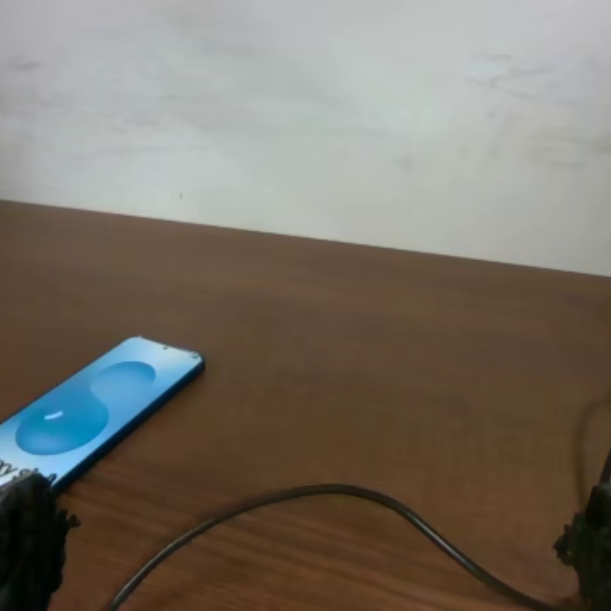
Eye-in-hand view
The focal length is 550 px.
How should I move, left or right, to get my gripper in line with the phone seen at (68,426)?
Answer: left
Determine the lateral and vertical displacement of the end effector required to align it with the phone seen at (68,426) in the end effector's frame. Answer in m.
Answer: 0.162 m left and 0.144 m down
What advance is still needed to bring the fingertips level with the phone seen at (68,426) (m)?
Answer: 0.210 m
